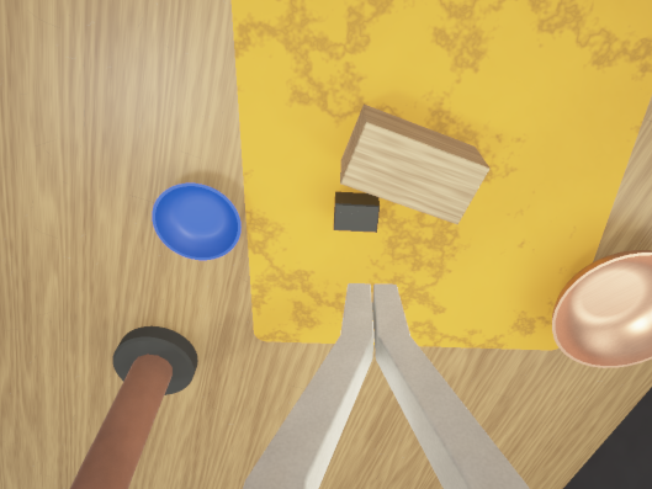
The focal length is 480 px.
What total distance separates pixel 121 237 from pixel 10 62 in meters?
0.175

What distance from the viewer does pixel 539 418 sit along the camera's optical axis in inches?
23.67

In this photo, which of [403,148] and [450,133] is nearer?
[403,148]

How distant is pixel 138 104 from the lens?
16.06 inches

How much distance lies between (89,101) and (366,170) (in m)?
0.244

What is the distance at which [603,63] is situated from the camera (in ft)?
1.238

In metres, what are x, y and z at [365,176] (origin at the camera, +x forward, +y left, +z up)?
(0.381, -0.032, 0.055)

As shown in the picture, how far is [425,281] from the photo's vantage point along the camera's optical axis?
0.496 m

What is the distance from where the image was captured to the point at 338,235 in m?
0.470

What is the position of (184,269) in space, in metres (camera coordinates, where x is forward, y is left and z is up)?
(0.497, 0.145, -0.025)

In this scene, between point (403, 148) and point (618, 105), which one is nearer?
point (403, 148)

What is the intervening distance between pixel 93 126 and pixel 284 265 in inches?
8.49

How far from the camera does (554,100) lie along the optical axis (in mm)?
394

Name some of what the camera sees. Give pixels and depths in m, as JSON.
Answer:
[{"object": "bowl", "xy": [196, 221], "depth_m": 0.462}, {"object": "block", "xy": [412, 165], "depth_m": 0.374}]

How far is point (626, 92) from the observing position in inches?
15.31

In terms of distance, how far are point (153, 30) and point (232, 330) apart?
0.313 meters

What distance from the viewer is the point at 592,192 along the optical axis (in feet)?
1.436
